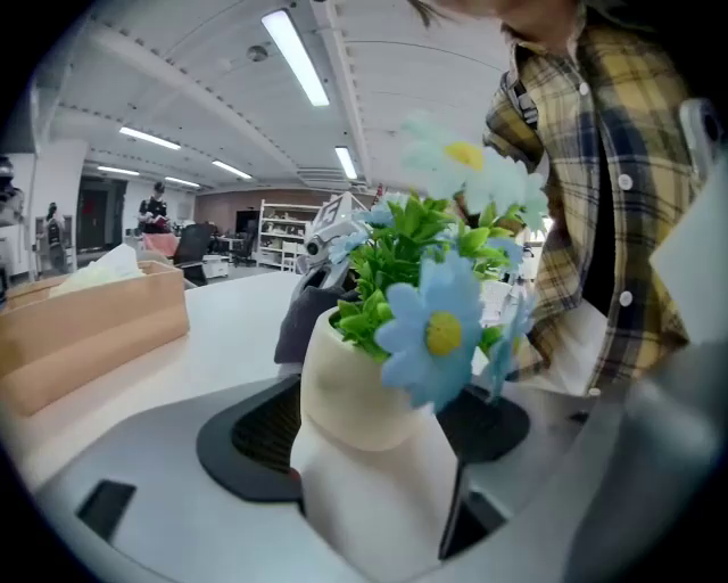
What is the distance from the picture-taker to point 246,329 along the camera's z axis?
20.5 cm

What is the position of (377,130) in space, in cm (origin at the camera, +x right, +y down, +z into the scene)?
(16.6, -258.9, 217.5)

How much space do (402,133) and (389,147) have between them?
1.576 ft

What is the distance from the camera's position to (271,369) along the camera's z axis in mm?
152

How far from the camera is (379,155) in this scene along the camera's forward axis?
9.623 feet

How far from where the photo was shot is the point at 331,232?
21.8 centimetres

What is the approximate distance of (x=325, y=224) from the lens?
0.224 meters

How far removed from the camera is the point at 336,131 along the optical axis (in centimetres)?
228.2

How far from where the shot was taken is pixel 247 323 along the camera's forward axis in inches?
8.60

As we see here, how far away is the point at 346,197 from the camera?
0.740 ft

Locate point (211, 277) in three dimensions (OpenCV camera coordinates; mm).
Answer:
(-2979, -257, 2624)
